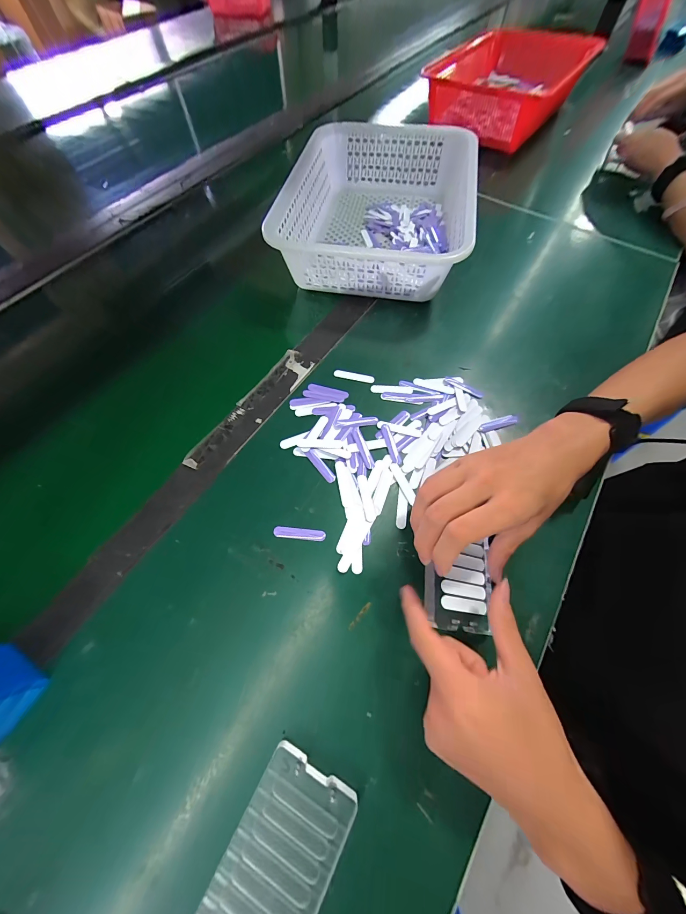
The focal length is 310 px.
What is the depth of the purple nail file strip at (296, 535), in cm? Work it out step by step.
Endpoints: (272, 531), (325, 537)
Actual size: about 5.3 cm
Size in pixels = sqrt((325 - 272)^2 + (537 - 531)^2) = 53 px
Depth = focal length * actual size / size in pixels = 310 * 5.3 / 53 = 31.0 cm
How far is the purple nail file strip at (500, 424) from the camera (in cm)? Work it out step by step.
Endpoints: (478, 430), (517, 418)
Actual size: about 4.8 cm
Size in pixels = sqrt((517 - 478)^2 + (430 - 418)^2) = 41 px
Depth = focal length * actual size / size in pixels = 310 * 4.8 / 41 = 36.3 cm
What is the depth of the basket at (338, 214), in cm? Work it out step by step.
Endpoints: (261, 224), (477, 222)
Actual size: about 33.2 cm
Size in pixels = sqrt((477 - 261)^2 + (224 - 222)^2) = 216 px
Depth = focal length * actual size / size in pixels = 310 * 33.2 / 216 = 47.6 cm
